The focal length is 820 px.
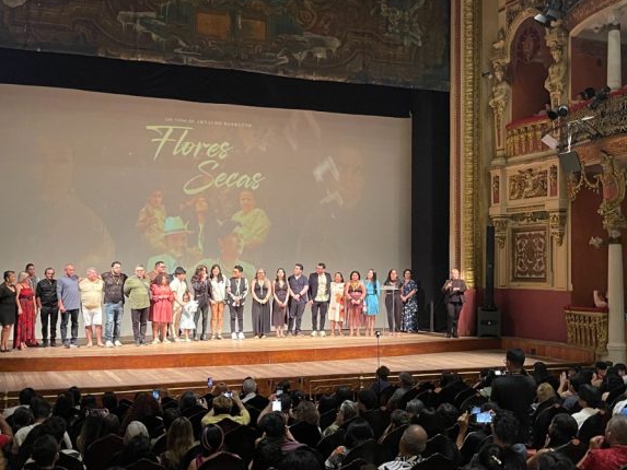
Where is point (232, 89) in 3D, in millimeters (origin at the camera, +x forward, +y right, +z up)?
(16175, -1582, 2867)

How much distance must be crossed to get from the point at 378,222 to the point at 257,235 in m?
2.84

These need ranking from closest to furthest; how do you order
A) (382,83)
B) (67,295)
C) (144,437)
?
(144,437) < (67,295) < (382,83)

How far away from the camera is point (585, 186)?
1535 centimetres

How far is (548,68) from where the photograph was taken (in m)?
16.4

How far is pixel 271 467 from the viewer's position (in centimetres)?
454

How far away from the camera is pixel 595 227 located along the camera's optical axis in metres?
15.8

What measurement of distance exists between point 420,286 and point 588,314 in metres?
4.34

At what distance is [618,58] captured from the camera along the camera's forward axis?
46.7 ft

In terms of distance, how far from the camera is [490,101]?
17540 mm

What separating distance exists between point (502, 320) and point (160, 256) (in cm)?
722

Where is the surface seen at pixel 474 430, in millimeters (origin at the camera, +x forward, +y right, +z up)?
(5869, 1173, -1423)

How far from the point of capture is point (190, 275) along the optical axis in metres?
16.0

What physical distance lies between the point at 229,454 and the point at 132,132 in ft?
39.0

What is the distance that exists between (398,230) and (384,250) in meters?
0.59

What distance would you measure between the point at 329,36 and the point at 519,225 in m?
5.52

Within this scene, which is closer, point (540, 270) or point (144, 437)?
point (144, 437)

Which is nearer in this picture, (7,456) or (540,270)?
(7,456)

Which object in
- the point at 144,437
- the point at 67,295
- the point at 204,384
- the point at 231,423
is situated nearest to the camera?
the point at 144,437

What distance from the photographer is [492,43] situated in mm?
17672

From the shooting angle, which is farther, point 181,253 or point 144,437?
point 181,253

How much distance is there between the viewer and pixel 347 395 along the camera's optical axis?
7.54m

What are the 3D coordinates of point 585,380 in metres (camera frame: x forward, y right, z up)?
(8.27, 2.81, -1.51)
